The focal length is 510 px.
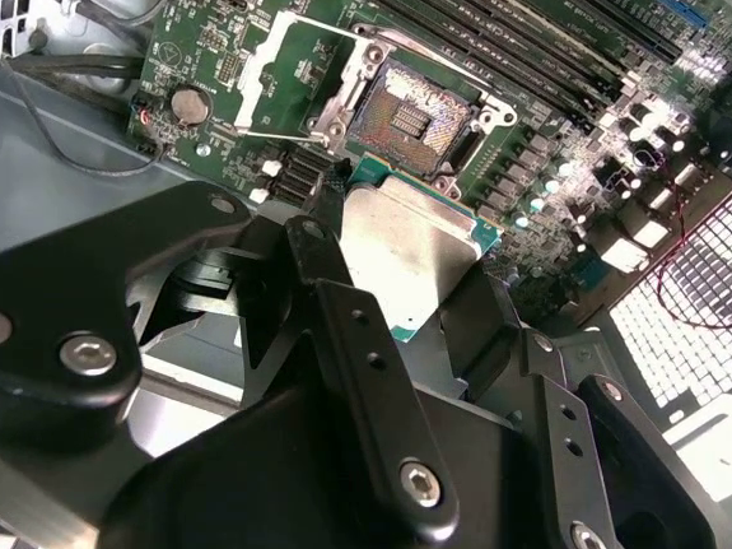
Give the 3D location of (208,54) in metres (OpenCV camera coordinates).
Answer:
(-0.085, -0.118, 0.266)

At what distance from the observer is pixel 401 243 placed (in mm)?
141

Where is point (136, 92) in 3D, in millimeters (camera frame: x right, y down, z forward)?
(-129, -103, 280)

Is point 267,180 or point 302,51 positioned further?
point 267,180

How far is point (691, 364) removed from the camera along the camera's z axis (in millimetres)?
248

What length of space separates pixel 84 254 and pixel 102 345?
0.064 feet

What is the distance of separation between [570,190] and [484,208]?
0.177 feet

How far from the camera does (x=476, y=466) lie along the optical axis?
8.2cm

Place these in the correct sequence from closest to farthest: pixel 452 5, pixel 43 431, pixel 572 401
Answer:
pixel 43 431, pixel 572 401, pixel 452 5

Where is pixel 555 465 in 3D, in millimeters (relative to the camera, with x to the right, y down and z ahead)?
(30, 31, 81)

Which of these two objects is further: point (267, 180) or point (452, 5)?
point (267, 180)

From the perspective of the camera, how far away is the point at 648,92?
0.885 ft

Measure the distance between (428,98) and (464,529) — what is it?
0.243 metres

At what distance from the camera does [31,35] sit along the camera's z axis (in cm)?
27.2

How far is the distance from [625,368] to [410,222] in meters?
0.206

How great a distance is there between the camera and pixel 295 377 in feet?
0.294

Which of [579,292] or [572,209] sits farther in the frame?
[579,292]

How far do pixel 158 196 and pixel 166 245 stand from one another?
0.61 inches

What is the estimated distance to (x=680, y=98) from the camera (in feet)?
0.891

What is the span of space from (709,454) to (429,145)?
444 millimetres

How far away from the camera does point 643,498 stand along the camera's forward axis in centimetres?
9.7

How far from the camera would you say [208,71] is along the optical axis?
0.892 feet

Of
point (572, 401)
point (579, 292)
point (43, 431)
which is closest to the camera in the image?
point (43, 431)
